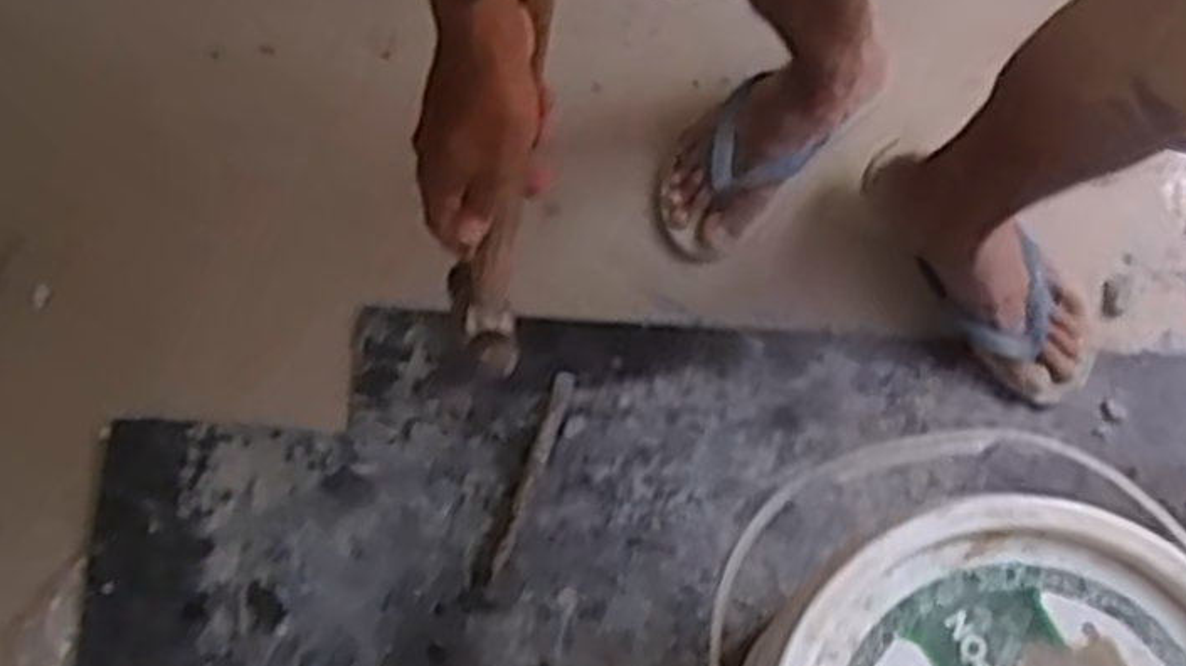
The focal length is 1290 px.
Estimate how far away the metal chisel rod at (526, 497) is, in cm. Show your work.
Edges: (570, 372), (481, 597)
Actual size ≈ 20.6 cm
Size in pixels = √((570 - 481)² + (597 - 372)²) = 242 px
Distance from the camera = focal length · actual size / size in pixels = 1290 · 20.6 / 242 = 109.8 cm
